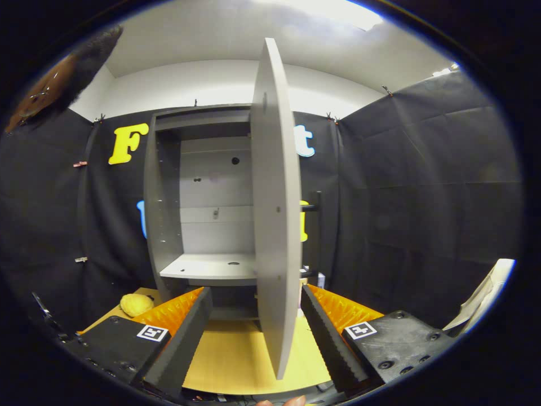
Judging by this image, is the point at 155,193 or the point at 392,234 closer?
the point at 155,193

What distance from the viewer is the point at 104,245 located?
0.666m

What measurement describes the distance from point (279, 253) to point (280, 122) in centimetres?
17.7

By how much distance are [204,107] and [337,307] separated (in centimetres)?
66.0

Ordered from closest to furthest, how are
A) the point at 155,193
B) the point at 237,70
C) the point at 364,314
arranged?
the point at 364,314, the point at 155,193, the point at 237,70

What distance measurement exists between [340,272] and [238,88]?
6.093ft

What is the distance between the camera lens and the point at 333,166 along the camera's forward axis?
147.5cm

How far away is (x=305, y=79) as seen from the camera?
1.545 meters

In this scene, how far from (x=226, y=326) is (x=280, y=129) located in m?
0.798

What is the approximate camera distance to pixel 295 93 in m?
1.482

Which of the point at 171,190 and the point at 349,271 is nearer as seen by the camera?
the point at 171,190

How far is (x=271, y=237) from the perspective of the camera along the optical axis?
0.263 metres

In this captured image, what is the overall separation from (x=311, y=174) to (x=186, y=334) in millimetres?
1437

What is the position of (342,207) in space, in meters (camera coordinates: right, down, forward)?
(0.602, 0.037, 1.429)

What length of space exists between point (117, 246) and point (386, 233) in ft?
5.313

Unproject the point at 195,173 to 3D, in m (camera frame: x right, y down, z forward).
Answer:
(-0.356, -0.164, 0.806)

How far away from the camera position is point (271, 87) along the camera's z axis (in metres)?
0.207

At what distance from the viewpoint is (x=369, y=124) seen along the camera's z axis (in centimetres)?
107.9

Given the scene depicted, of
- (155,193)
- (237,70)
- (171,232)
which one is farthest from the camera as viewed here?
(237,70)

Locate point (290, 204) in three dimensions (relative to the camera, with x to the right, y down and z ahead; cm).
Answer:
(2.0, 0.2, 18.2)

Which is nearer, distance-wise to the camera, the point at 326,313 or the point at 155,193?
the point at 326,313

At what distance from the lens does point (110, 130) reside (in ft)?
2.377

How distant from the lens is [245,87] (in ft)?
3.749
